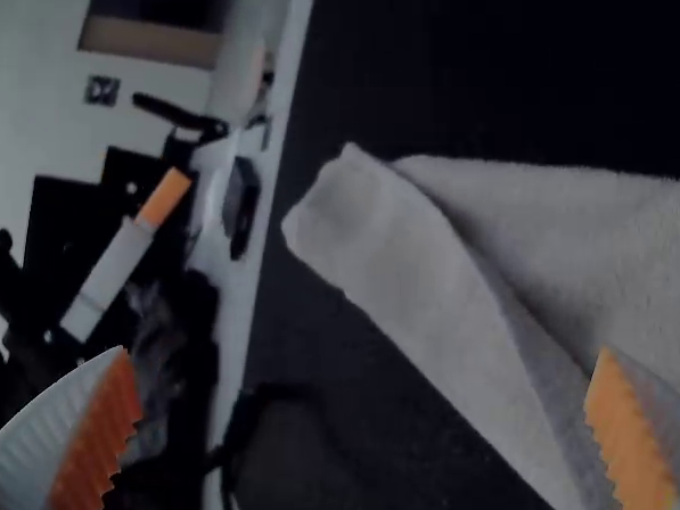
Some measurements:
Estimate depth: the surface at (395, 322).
12.7 in
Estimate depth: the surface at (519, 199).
9.7 in
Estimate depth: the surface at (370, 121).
17.2 in
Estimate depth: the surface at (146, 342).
42.9 in
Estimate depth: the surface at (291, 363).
21.0 in
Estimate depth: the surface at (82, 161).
204.0 in
